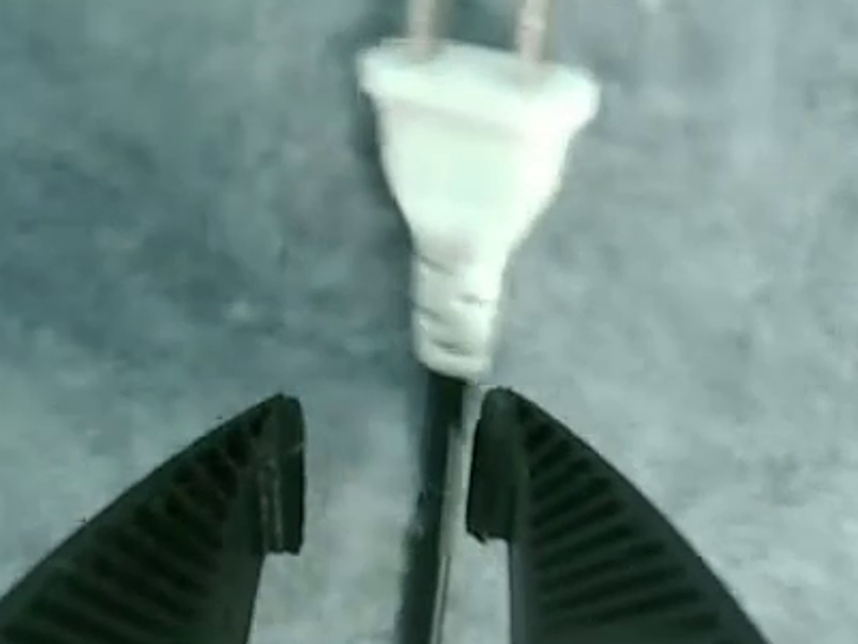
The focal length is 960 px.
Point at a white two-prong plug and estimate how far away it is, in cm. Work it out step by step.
Position in the image: (471, 152)
Endpoints: (372, 108), (562, 181)
Size in the image = √((562 − 372)² + (181 − 108)²) = 204 px
Actual size ≈ 2.6 cm
Distance from the camera = focal length × actual size ÷ size in the image = 960 × 2.6 ÷ 204 = 12.2 cm
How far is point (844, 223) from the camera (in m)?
0.124
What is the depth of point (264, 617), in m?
0.140
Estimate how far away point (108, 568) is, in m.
0.095
